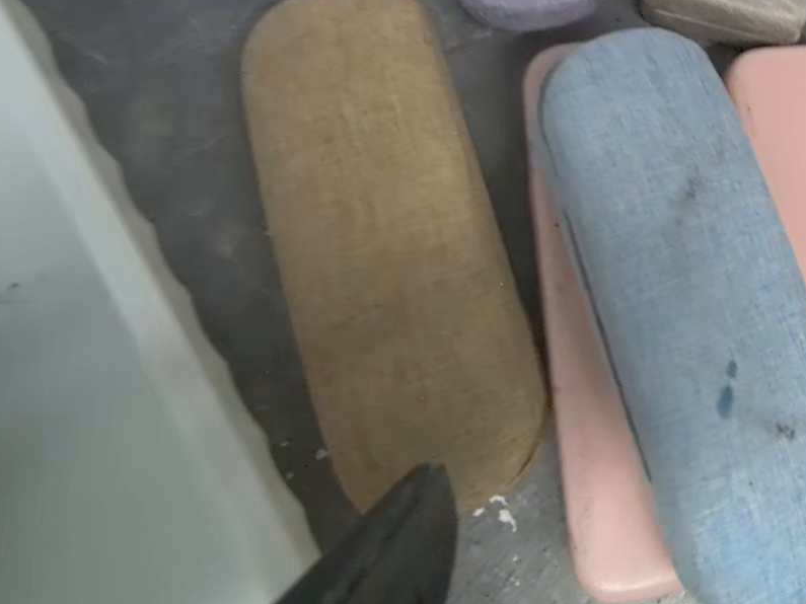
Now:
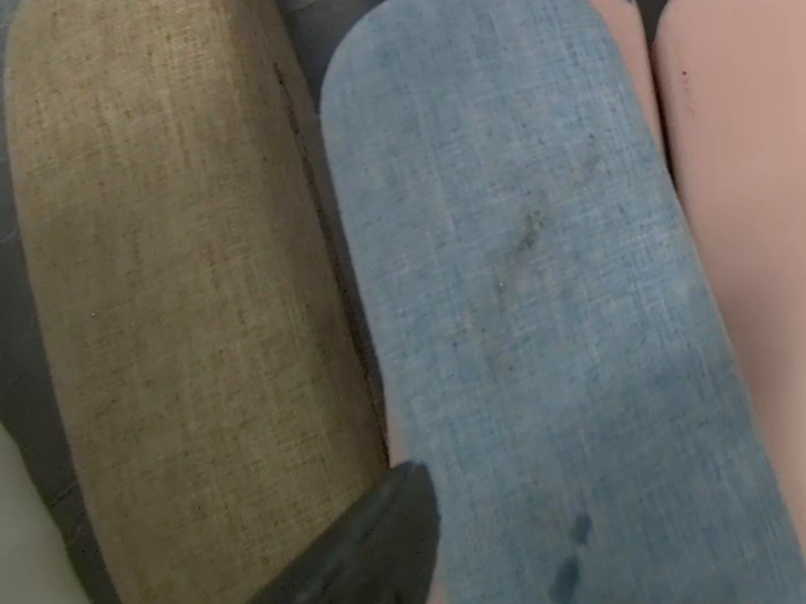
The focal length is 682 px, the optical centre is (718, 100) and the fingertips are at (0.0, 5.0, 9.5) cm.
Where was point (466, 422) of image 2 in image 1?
[662, 301]
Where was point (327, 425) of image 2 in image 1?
[513, 337]
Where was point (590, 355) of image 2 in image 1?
[728, 268]
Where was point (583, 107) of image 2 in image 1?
[714, 118]
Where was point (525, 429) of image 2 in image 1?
[696, 307]
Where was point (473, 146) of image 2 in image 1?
[655, 135]
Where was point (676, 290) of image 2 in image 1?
[772, 233]
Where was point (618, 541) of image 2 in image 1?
[752, 378]
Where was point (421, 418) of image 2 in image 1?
[633, 299]
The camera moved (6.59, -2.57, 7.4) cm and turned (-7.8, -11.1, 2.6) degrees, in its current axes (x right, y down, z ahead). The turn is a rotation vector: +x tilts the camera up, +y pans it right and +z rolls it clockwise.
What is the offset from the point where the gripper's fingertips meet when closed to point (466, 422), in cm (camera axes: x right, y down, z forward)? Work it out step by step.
Same point in image 1: (662, 301)
Lens distortion: small
Without the rotation = (662, 301) rotated by (7.8, 11.1, -2.6) degrees = (801, 203)
Parallax in x = 801 - 466 = 335 px
Pixels from centre = 801 - 718 = 83 px
Depth = (focal length · move right - pixels from centre · move ahead) / parallax = (682 · 6.59 - 83 · 7.4) / 335 = (4494.38 - 614.2) / 335 = 3880.18 / 335 = 11.6 cm
Right of the camera ≈ -4.3 cm
Down from the camera ≈ 5.1 cm
Offset = (right, down, depth) - fingertips = (-4.3, 5.1, 11.6) - (0.0, 5.0, 9.5) = (-4.3, 0.1, 2.1) cm
Between the fingers? no
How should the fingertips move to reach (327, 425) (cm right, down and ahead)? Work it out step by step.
Same point in image 1: (513, 337)
Lens distortion: small
Without the rotation = (513, 337) rotated by (7.8, 11.1, -2.6) degrees = (664, 236)
Parallax in x = 664 - 327 = 337 px
Pixels from centre = 664 - 718 = -54 px
Depth = (focal length · move right - pixels from centre · move ahead) / parallax = (682 · 6.59 - (-54) · 7.4) / 337 = (4494.38 - (-399.6)) / 337 = 4893.98 / 337 = 14.5 cm
Right of the camera ≈ -8.3 cm
Down from the camera ≈ 6.5 cm
Offset = (right, down, depth) - fingertips = (-8.3, 6.5, 14.5) - (0.0, 5.0, 9.5) = (-8.3, 1.5, 5.0) cm
Between the fingers? no
